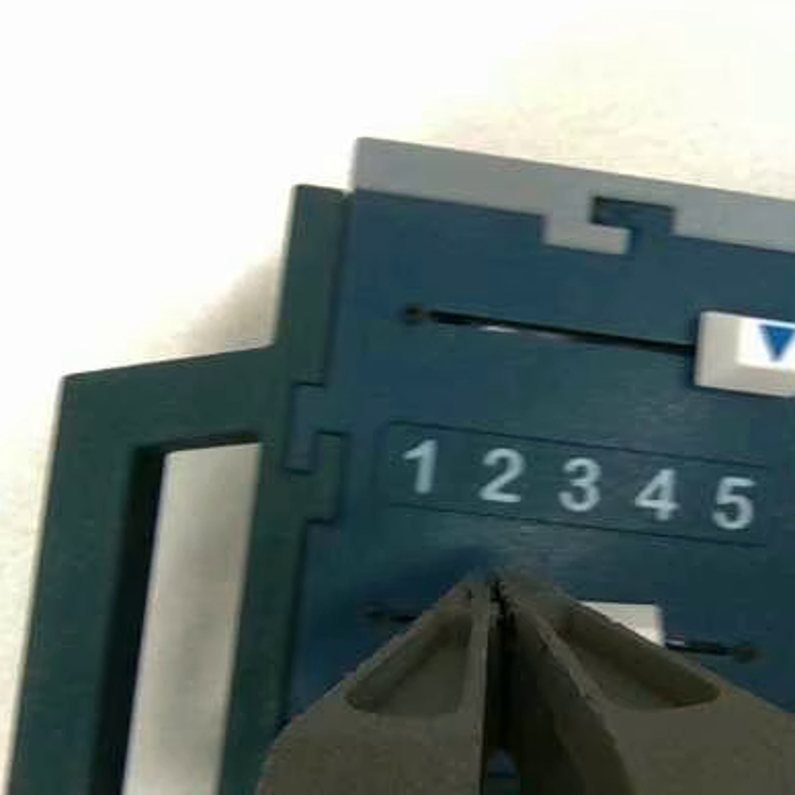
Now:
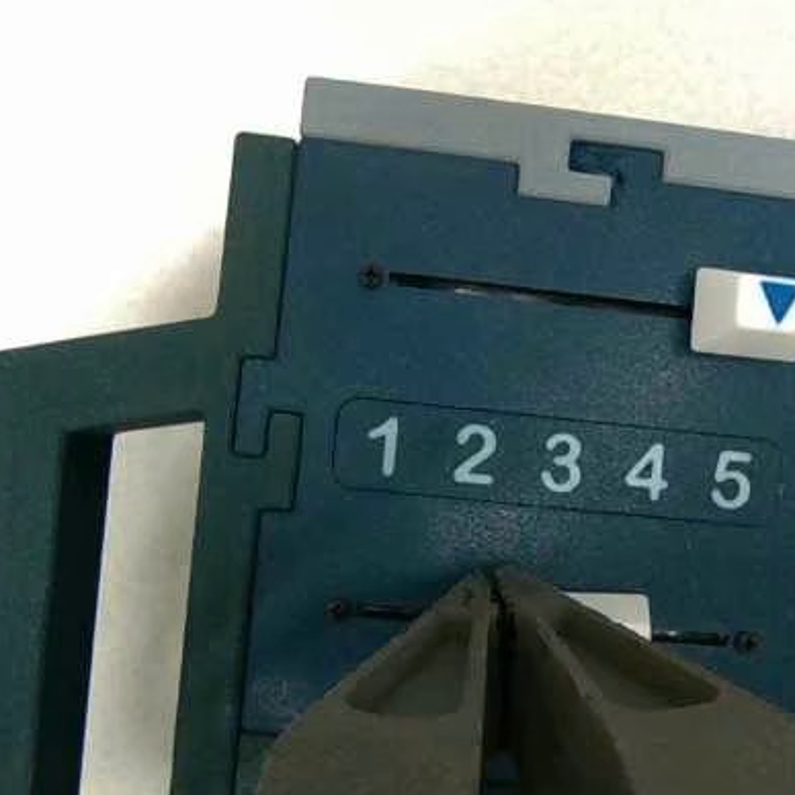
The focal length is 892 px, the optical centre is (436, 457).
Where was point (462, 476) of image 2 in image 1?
[489, 494]
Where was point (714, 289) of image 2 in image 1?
[717, 331]
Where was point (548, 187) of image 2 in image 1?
[570, 237]
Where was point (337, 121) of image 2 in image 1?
[383, 176]
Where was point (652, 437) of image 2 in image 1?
[661, 463]
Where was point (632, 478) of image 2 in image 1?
[643, 499]
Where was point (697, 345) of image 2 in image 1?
[703, 380]
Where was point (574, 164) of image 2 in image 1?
[595, 218]
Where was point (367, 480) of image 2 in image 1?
[404, 496]
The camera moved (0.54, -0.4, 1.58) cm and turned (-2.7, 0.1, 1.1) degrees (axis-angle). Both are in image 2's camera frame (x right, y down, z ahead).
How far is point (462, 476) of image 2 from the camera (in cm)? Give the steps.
Same point in image 1: (489, 494)
Lens distortion: small
With the camera's turn undone = (489, 494) rotated by (2.7, -0.1, -1.1) degrees = (488, 451)
Disparity in x = 488 - 462 = 26 px
Pixels from centre = 488 - 436 = 52 px
Depth = (focal length * move right - pixels from centre * move ahead) / disparity = (892 * 0.54 - 52 * 1.58) / 26 = (481.68 - 82.16) / 26 = 399.52 / 26 = 15.4 cm
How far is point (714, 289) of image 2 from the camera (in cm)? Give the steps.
Same point in image 1: (717, 331)
Lens distortion: small
With the camera's turn undone = (717, 331) rotated by (2.7, -0.1, -1.1) degrees = (715, 282)
Disparity in y = 282 - 289 = -7 px, too small to triangulate
Depth ~ 14.2 cm
